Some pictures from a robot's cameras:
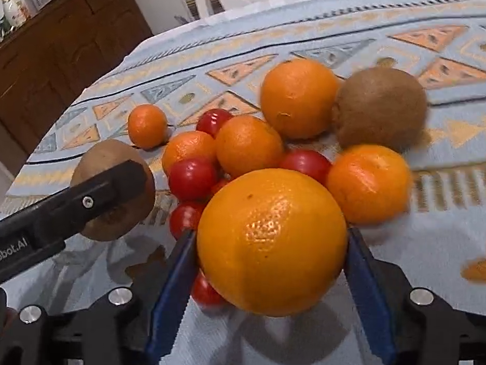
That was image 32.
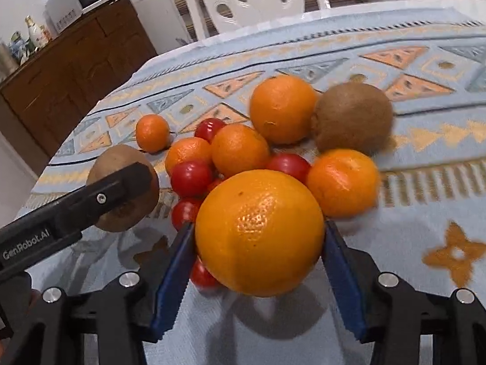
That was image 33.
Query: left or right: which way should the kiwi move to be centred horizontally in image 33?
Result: Left
